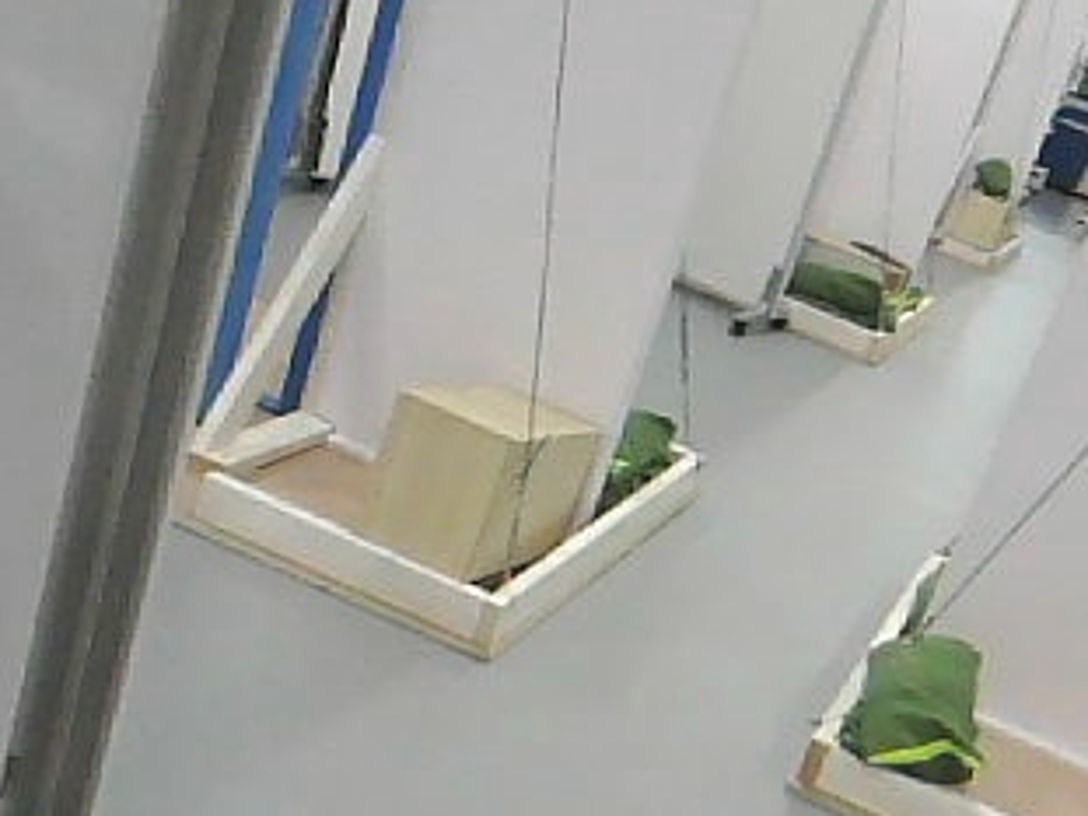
The distance between the lens and the green bag seen at x=914, y=723 is 2.5 meters.
The physical width of the green bag seen at x=914, y=723 comes out to 0.2 meters.
